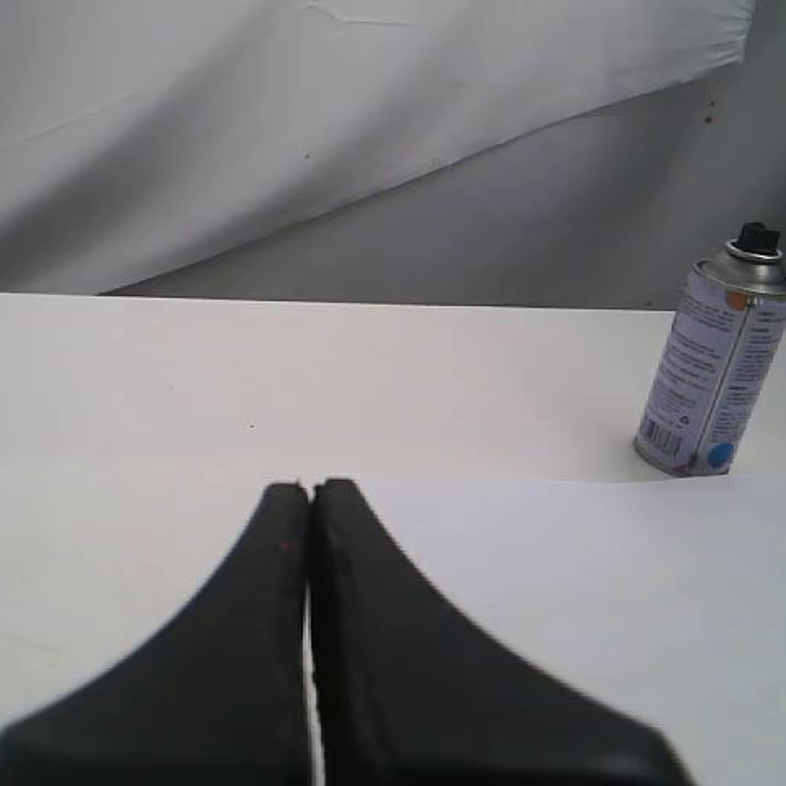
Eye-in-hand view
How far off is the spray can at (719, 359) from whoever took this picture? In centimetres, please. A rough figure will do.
49 cm
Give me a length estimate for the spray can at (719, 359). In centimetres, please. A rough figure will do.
17 cm
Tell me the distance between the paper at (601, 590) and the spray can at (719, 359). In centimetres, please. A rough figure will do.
17 cm
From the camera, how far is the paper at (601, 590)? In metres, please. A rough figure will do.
0.43 m
